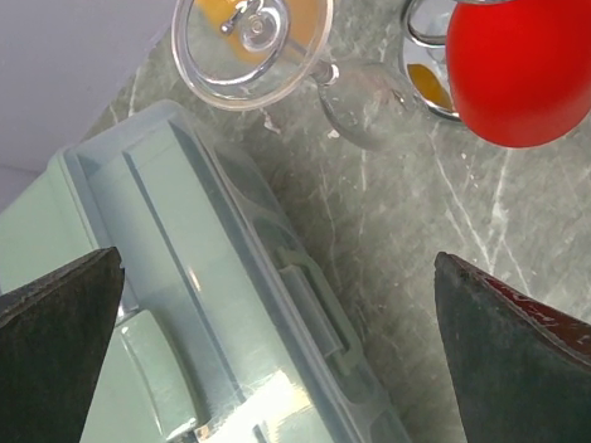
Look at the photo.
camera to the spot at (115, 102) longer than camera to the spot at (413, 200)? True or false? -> true
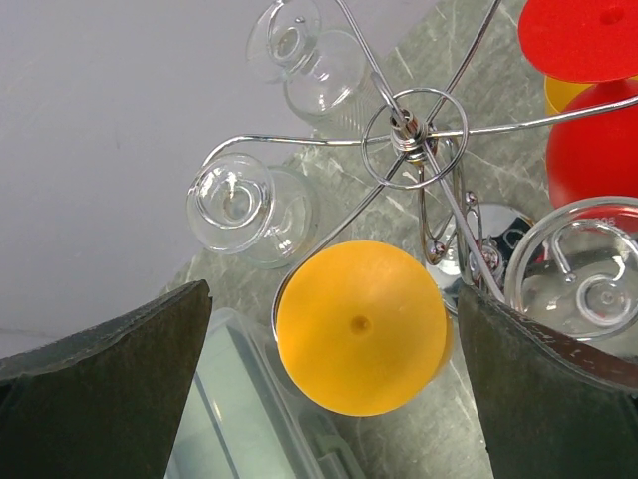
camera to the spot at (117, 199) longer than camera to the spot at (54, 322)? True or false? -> false
